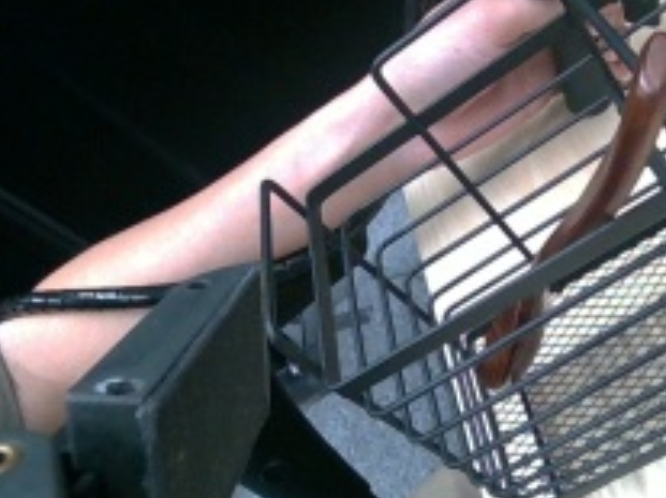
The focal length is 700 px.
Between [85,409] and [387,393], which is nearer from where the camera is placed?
[85,409]

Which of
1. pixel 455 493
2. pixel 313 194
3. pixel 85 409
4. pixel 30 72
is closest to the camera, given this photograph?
pixel 85 409

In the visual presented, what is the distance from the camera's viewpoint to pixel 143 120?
1248 mm

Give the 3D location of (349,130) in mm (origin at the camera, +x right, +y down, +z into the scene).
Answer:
(9, -56, 331)

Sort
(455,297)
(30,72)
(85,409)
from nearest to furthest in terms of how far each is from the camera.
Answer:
(85,409) < (455,297) < (30,72)

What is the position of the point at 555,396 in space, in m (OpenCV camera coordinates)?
(0.086, 0.058, 0.263)

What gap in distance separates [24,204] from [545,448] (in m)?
1.081

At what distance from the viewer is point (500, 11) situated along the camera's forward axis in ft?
0.944

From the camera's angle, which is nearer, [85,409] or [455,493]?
[85,409]

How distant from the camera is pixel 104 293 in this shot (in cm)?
35.6

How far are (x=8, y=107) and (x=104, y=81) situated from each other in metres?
0.146

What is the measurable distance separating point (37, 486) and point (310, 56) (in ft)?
3.881

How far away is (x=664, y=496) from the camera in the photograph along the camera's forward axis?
22.4 cm

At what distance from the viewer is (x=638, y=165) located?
118 millimetres

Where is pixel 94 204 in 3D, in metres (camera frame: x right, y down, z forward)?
(-0.397, -0.076, 1.252)

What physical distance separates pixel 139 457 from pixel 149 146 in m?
1.270

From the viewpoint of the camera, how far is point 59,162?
120.9cm

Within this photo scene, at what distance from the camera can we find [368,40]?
117.9 centimetres

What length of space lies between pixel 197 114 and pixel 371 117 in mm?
974

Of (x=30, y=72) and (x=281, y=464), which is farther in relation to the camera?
(x=30, y=72)

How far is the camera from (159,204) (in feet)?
4.362

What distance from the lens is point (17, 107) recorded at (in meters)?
1.159

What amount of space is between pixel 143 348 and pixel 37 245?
3.870 feet
